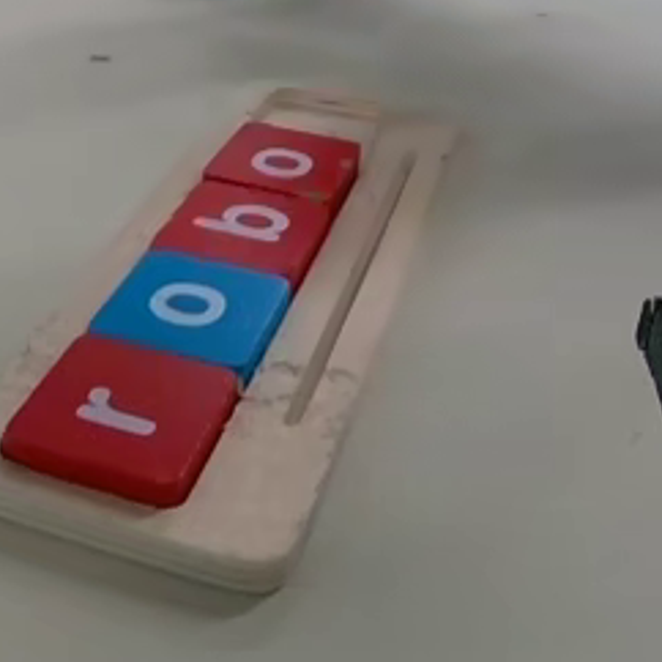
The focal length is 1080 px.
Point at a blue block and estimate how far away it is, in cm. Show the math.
Position in the image: (184, 305)
Edge pixels: (121, 284), (275, 333)
Size in pixels = sqrt((275 - 121)**2 + (333 - 284)**2) = 162 px
Physical size ~ 3.6 cm
Distance = focal length * physical size / size in pixels = 1080 * 3.6 / 162 = 24.0 cm
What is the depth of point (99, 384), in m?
0.21
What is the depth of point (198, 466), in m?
0.19
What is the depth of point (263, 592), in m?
0.19
